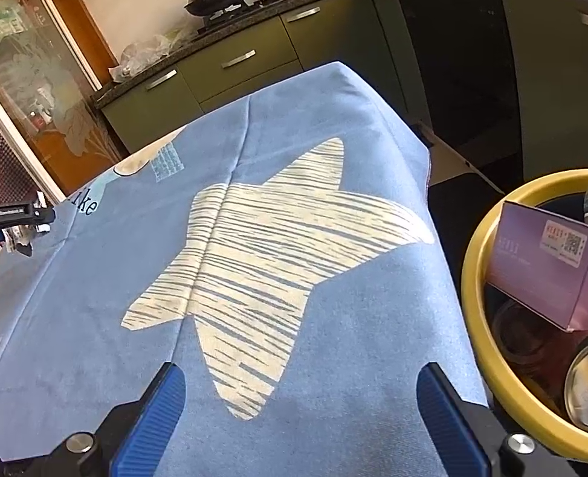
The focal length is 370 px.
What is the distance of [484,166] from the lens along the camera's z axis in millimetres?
1146

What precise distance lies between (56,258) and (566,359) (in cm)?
51.4

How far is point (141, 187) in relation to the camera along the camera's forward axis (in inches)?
16.45

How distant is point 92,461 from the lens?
63 mm

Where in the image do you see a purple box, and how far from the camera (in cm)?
[558,259], 15.9 cm

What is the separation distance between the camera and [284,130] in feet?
1.185

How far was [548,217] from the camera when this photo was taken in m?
0.170

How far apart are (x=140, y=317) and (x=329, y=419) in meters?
0.157

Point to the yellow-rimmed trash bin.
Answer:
[474, 272]

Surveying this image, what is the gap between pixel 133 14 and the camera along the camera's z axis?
5.339ft

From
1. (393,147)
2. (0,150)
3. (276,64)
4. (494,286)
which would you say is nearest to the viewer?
(494,286)

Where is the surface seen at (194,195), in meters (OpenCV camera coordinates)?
(-0.093, -0.042, 0.339)

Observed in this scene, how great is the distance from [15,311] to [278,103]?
1.317 feet

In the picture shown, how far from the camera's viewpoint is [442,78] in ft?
3.738

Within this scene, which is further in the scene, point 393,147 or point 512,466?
point 393,147

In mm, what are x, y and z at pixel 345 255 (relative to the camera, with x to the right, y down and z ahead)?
(28, 9, 203)

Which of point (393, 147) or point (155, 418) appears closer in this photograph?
point (155, 418)

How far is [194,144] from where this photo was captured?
1.400 ft

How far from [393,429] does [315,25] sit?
159.7cm
